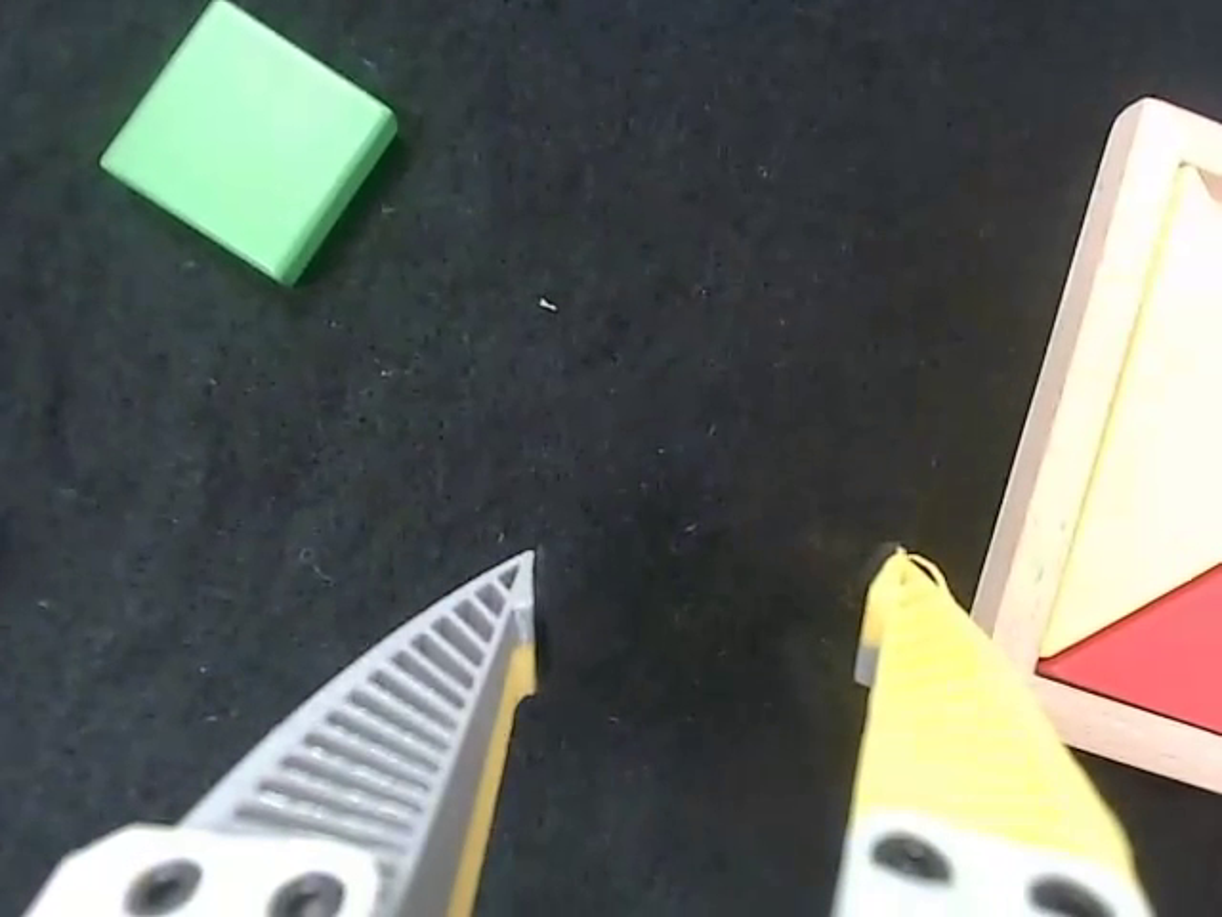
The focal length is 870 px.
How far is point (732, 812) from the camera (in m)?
0.16
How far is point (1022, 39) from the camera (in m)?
0.17
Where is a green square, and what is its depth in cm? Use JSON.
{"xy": [251, 140], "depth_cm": 15.0}
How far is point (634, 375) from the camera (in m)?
0.16
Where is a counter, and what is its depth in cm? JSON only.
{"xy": [669, 287], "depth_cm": 16.2}
